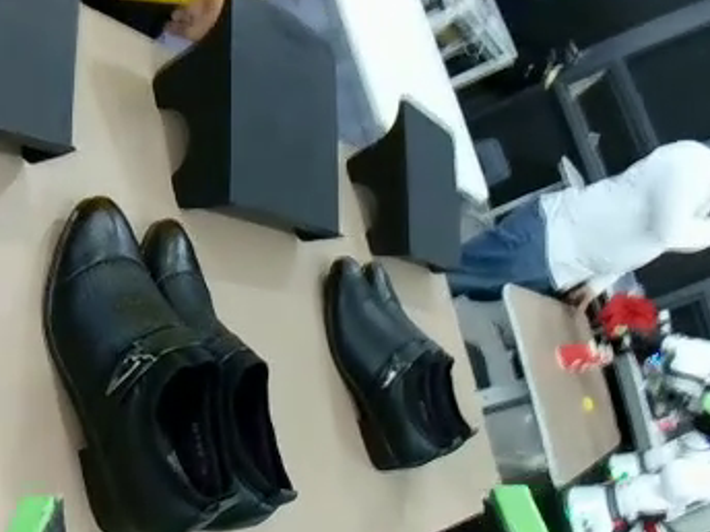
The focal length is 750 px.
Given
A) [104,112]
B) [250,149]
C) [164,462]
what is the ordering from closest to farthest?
[164,462], [104,112], [250,149]

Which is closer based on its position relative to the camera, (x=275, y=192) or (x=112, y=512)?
(x=112, y=512)

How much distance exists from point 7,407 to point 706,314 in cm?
479.6

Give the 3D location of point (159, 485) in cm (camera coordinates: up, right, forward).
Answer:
(-14.5, -12.7, 46.7)

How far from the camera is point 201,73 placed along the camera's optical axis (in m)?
0.73

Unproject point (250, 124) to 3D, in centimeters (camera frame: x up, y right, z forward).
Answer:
(14.1, -10.1, 72.9)

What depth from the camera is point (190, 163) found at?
0.72 m

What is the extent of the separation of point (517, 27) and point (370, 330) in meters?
4.94

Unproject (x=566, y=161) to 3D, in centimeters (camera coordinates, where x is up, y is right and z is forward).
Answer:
(70.4, 142.9, 489.0)

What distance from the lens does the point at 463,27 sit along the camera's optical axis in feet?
13.69

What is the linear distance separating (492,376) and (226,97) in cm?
239.7

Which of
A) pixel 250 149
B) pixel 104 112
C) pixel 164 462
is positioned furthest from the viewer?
pixel 250 149

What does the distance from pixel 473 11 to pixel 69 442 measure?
3.95 metres

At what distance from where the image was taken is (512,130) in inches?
210.45

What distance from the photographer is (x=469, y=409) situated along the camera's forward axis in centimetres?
123.3

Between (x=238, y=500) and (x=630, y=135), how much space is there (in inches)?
193.54

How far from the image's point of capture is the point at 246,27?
2.431ft

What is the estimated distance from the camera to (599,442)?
262.9 cm

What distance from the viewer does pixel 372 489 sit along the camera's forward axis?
85.8 cm

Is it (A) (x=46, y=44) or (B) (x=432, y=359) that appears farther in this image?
(B) (x=432, y=359)

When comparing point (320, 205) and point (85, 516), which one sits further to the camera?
point (320, 205)

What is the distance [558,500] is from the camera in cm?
203.5

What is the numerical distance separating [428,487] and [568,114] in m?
4.58
